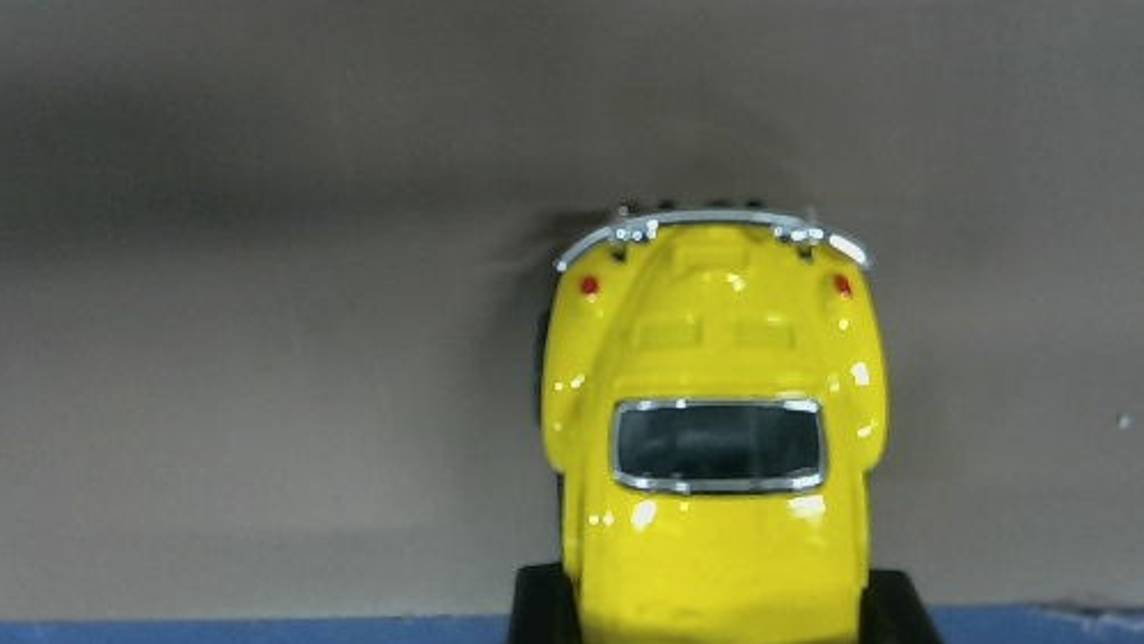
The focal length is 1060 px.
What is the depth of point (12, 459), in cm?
17.0
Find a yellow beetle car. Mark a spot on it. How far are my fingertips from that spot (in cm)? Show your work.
Where the fingertips would meet: pixel (709, 631), depth ~ 16.0 cm
Yellow beetle car: pixel (716, 372), depth ~ 13.5 cm
Forward = object depth - fingertip depth = 13.5 - 16.0 = -2.5 cm
Right of the fingertips ~ -0.1 cm
Down from the fingertips ~ -4.2 cm
Straight-line distance = sqrt(forward**2 + right**2 + down**2) = sqrt((-2.5)**2 + (-0.1)**2 + (-4.2)**2) = 4.9 cm
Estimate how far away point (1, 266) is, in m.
0.158
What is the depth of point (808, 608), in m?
0.132
